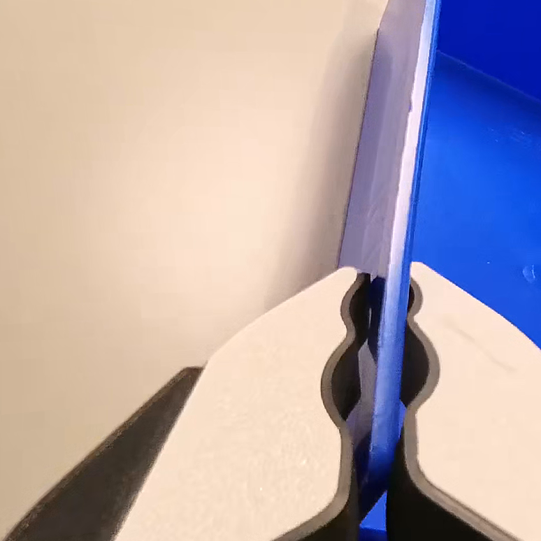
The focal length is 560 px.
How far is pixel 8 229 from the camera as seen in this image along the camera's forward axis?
0.203 metres

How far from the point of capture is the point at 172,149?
23.6 cm

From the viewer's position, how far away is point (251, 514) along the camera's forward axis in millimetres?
70

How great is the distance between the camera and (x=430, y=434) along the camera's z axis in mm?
77

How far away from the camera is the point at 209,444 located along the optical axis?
3.26 inches

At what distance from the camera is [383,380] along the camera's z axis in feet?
0.349

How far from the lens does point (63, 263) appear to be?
202 millimetres

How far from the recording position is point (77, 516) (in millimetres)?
75
